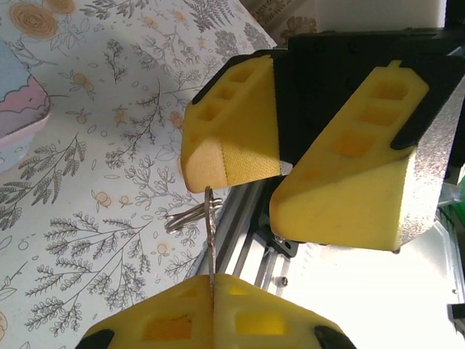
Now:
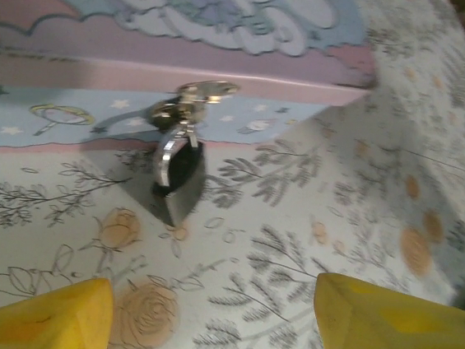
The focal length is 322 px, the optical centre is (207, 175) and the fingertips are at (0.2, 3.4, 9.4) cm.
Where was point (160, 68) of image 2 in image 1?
out of view
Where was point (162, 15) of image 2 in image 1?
out of view
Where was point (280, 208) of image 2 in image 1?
[60, 201]
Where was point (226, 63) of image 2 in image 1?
out of view
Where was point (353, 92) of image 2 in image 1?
[35, 125]
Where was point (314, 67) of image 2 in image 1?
out of view
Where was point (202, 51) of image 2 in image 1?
out of view
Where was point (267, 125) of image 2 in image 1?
out of view
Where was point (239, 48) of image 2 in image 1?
out of view
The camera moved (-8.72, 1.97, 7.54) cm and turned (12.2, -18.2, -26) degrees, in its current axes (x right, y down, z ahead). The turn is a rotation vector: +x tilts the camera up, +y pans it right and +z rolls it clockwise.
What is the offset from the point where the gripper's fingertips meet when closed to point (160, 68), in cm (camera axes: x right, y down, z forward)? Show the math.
Match in image 1: out of view, so can't triangulate
Depth by eye ≈ 8.6 cm
Right of the camera = (x - centre x) × depth / focal length = (160 - 207) × 8.6 / 322 = -1.3 cm
Down from the camera = (y - centre y) × depth / focal length = (68 - 175) × 8.6 / 322 = -2.9 cm
Offset = (right, down, depth) - fingertips = (-1.3, -2.9, 8.6) - (0.2, 3.4, 9.4) = (-1.5, -6.3, -0.8) cm
Between the fingers? no
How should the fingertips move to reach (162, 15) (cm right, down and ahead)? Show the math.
Match in image 1: out of view, so can't triangulate
Depth by eye ≈ 9.0 cm
Right of the camera = (x - centre x) × depth / focal length = (162 - 207) × 9.0 / 322 = -1.3 cm
Down from the camera = (y - centre y) × depth / focal length = (15 - 175) × 9.0 / 322 = -4.5 cm
Offset = (right, down, depth) - fingertips = (-1.3, -4.5, 9.0) - (0.2, 3.4, 9.4) = (-1.5, -7.9, -0.4) cm
Between the fingers? no
